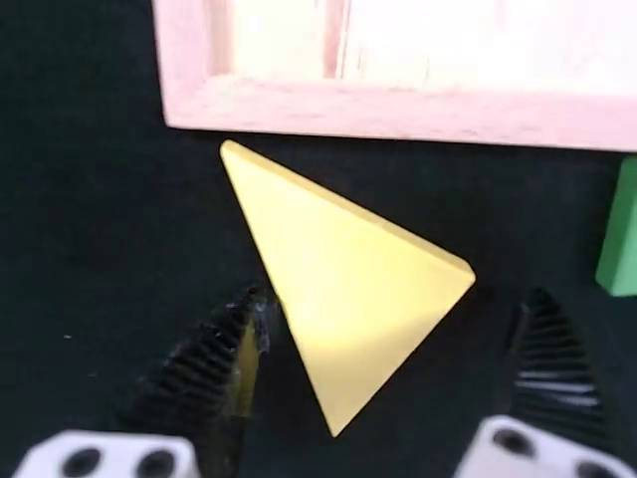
is the yellow triangle at pixel (x=348, y=288) further away than 3 inches from cam
Answer:
yes
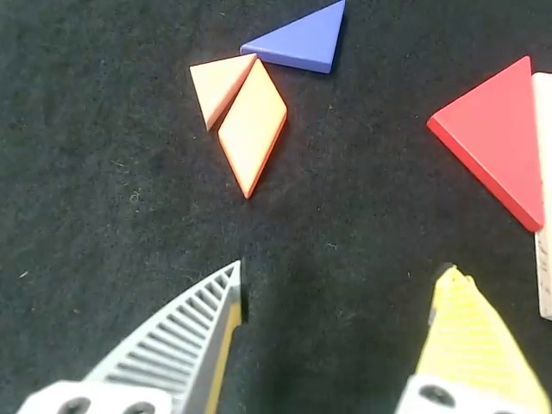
is the violet-blue triangle at pixel (x=303, y=43) further away than 20 inches from cam
Answer:
no
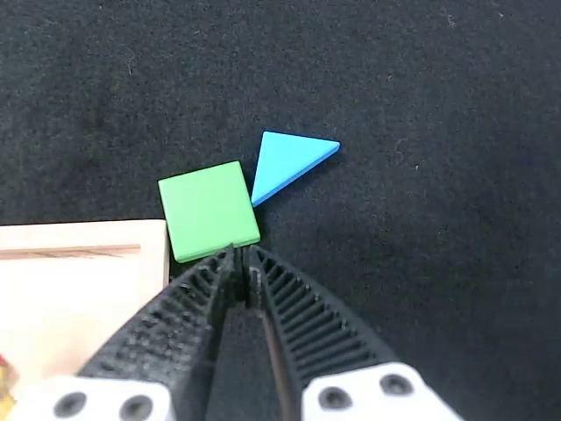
is the blue triangle at pixel (x=289, y=162) further away than 3 inches from cam
Answer:
yes
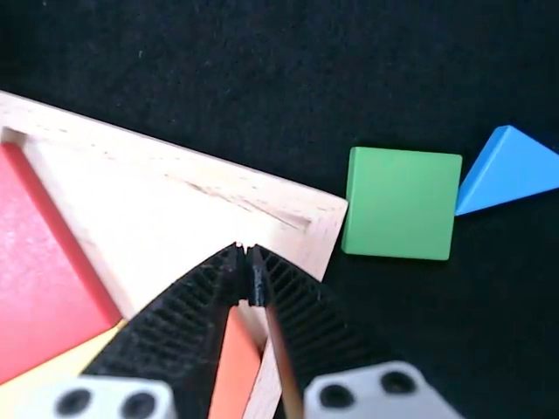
is the green square at pixel (x=401, y=203) further away than 3 inches from cam
Answer:
yes
